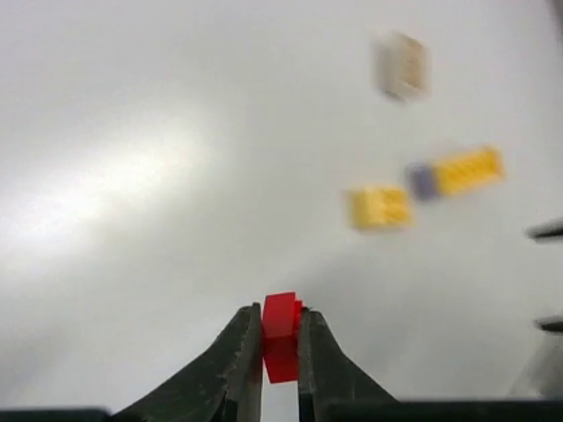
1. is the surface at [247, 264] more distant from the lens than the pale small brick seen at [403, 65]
No.
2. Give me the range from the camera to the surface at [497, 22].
60.5 centimeters.
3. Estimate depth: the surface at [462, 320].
50.7 centimeters.
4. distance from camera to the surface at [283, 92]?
41.2 centimeters.
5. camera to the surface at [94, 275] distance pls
31.4 centimeters.
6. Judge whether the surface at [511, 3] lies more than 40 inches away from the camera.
No.
